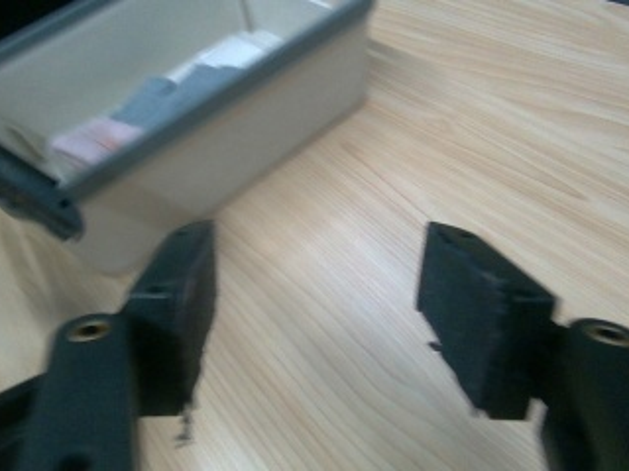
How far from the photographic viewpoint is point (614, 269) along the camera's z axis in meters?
0.235

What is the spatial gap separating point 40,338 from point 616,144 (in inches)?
14.98

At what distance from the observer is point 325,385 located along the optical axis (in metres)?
0.218

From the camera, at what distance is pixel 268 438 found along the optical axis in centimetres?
20.7

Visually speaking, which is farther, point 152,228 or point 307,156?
point 307,156

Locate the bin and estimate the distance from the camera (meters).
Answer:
[185,118], 0.221 meters

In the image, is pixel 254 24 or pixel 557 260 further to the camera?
pixel 254 24

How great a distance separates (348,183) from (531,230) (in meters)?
0.112

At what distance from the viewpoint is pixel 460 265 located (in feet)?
0.284

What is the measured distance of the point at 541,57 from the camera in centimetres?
33.7

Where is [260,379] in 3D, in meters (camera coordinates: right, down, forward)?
(-0.029, 0.076, 0.223)

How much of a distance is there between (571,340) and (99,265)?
0.257 metres

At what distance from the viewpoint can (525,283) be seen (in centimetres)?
7.6

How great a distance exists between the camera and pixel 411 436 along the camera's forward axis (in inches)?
7.90

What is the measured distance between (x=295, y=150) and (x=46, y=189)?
0.628 ft

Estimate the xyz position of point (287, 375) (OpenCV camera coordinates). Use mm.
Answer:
(-14, 73, 223)

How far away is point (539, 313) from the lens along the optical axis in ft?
0.239
